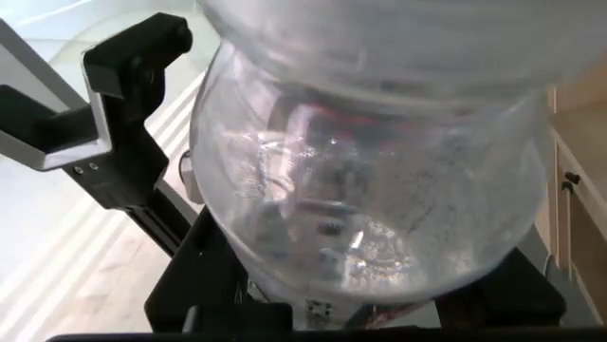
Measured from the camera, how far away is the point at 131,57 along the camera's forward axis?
0.580 feet

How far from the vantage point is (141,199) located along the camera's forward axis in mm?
290

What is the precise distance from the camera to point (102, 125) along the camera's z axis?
21.3 centimetres

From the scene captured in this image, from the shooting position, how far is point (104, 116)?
0.205 metres

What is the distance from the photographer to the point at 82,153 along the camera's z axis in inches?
9.84

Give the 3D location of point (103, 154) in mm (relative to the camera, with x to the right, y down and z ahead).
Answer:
(-162, -13, 247)

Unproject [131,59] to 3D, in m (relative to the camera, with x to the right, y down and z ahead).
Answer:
(-0.100, -0.064, 0.177)

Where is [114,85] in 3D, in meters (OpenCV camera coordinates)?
(-0.110, -0.049, 0.178)

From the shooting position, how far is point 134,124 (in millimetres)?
238

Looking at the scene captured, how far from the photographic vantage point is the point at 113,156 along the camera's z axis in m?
0.251

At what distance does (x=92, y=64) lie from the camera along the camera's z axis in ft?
0.564

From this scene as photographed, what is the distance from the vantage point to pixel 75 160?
0.256 meters
